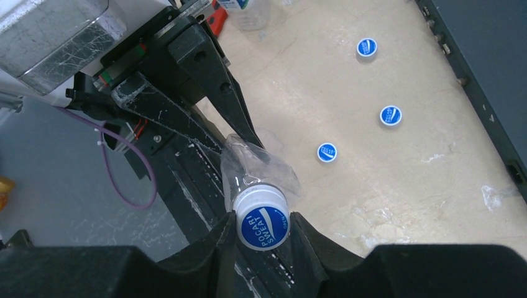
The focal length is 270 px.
Scanning the photo from left to right, which object comes up first: the labelled bottle located at 260,179 or the blue cap located at 390,115? -> The labelled bottle
Which side border of the image, left or right, has less space between it and the blue cap located at 390,115? -> Right
A robot ignoring depth compares the image sizes of the labelled bottle located at 260,179 and the blue cap located at 390,115. Would it overestimate or underestimate the true size of the labelled bottle located at 260,179 relative to the blue cap located at 390,115? -> Overestimate
